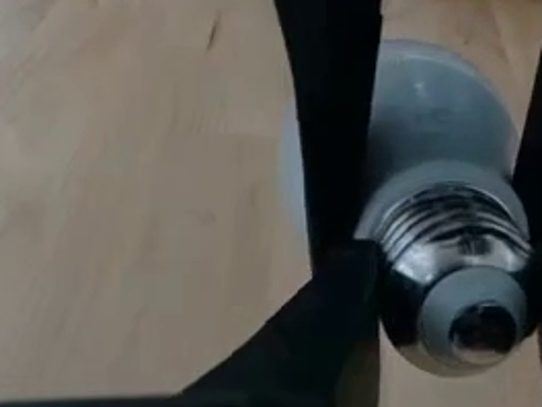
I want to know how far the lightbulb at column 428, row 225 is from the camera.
I'd estimate 4.0 in.

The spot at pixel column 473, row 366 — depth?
The spot at pixel column 473, row 366 sits about 3.8 in away.

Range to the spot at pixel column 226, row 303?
Approximately 10.0 in.

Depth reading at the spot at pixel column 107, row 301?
It's roughly 10.0 in from the lens.

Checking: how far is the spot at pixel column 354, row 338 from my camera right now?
The depth is 2.8 in.

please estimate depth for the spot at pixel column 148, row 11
It's 15.1 in away.

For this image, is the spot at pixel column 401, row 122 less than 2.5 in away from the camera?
No.

